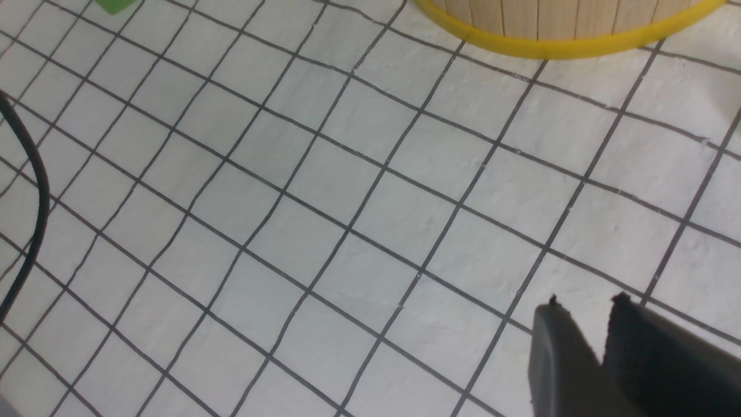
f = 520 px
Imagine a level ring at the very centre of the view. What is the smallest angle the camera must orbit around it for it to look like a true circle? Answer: 26 degrees
